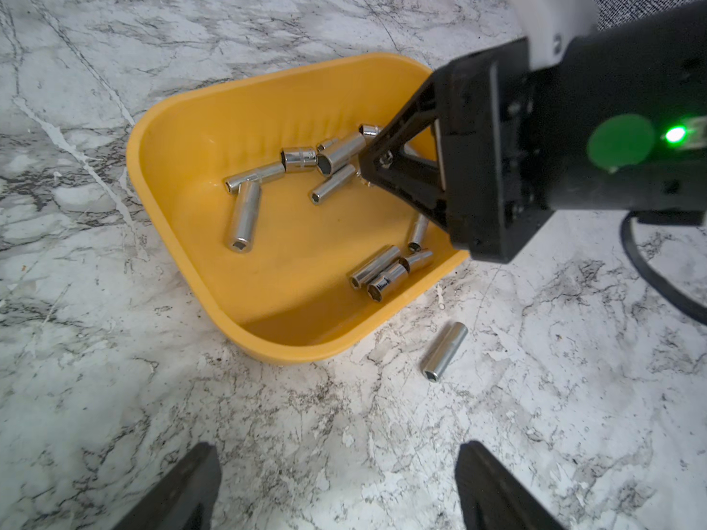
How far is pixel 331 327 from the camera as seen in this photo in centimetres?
20.6

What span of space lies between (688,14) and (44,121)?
31.4cm

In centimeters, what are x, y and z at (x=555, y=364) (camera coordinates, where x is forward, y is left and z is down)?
(25.4, -15.3, 7.1)

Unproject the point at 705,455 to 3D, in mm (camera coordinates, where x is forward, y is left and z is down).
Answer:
(265, -272, 139)

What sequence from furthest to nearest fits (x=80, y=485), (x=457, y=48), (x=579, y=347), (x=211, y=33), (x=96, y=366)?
(x=457, y=48) → (x=211, y=33) → (x=579, y=347) → (x=96, y=366) → (x=80, y=485)

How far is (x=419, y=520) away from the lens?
17.6cm

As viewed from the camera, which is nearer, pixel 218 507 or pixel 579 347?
pixel 218 507

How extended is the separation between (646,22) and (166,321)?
0.223m

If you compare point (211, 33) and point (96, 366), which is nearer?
point (96, 366)

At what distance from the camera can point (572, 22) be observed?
0.350ft

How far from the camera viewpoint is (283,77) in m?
0.205

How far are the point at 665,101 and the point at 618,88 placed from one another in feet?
0.038

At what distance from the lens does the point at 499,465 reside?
0.274 ft

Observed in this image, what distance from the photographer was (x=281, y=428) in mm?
173

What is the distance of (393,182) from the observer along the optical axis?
0.170 m

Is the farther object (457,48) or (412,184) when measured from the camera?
(457,48)

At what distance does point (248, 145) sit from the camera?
0.732 ft

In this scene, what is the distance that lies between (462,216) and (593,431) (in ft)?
0.703

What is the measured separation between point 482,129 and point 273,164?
165 millimetres

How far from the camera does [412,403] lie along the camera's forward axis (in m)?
0.204

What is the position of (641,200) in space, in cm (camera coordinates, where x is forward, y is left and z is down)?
(10.8, -9.0, -1.9)

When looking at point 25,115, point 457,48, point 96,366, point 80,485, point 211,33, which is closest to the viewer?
point 80,485

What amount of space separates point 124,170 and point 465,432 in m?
0.275
